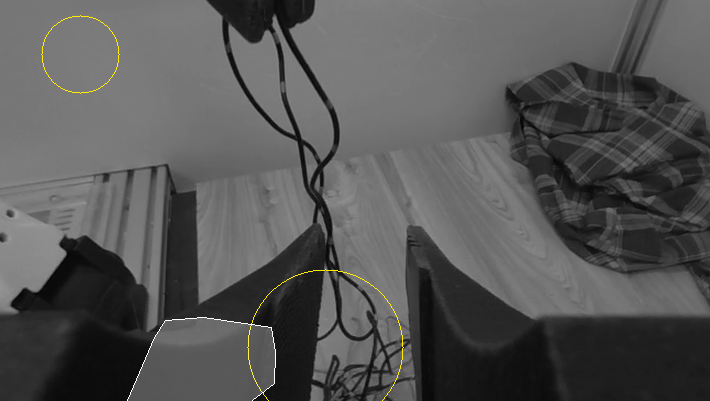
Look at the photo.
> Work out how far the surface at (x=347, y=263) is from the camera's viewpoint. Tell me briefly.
In this image, the depth of the surface at (x=347, y=263) is roughly 0.534 m.
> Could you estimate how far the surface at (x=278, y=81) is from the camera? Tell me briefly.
The surface at (x=278, y=81) lies at roughly 0.623 m from the camera.
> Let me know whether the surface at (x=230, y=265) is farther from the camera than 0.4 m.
yes
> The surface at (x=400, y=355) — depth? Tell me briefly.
The camera sees the surface at (x=400, y=355) at a depth of 0.449 m.
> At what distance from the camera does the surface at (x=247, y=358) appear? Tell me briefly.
The surface at (x=247, y=358) is at a depth of 0.062 m.
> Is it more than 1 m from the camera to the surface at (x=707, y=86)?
no
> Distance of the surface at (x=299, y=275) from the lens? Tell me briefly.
The distance between the lens and the surface at (x=299, y=275) is 0.104 m.
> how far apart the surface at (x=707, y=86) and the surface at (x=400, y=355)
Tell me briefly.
From the surface at (x=707, y=86) to the surface at (x=400, y=355) it is 0.571 m.
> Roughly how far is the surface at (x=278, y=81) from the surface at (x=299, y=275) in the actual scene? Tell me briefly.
The straight-line distance between the surface at (x=278, y=81) and the surface at (x=299, y=275) is 0.554 m.
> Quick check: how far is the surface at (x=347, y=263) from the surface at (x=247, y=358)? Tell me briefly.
The distance separating the surface at (x=347, y=263) and the surface at (x=247, y=358) is roughly 0.474 m.
